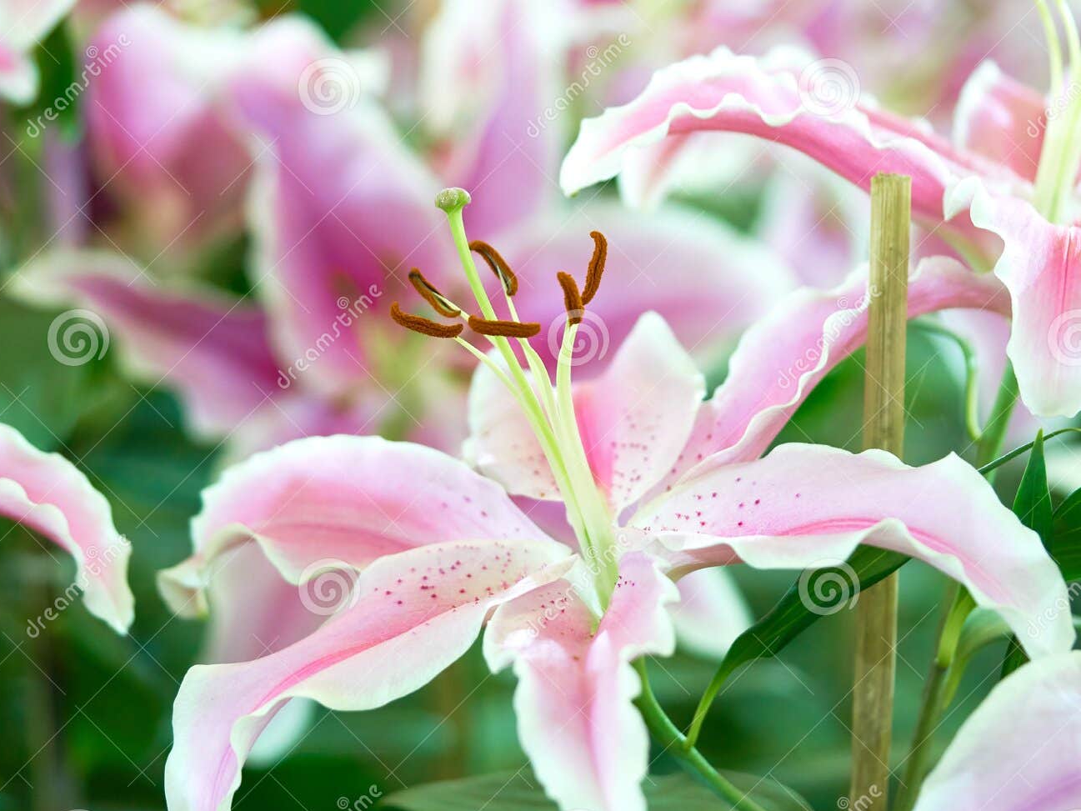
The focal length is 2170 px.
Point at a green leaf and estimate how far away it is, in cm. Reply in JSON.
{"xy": [665, 807], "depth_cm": 51.4}
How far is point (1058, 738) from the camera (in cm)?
44.5
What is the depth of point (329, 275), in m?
0.664
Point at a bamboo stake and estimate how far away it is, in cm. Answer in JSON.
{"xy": [885, 590], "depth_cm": 49.6}
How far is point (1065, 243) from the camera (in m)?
0.475
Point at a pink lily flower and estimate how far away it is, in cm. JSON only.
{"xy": [534, 577], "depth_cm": 48.4}
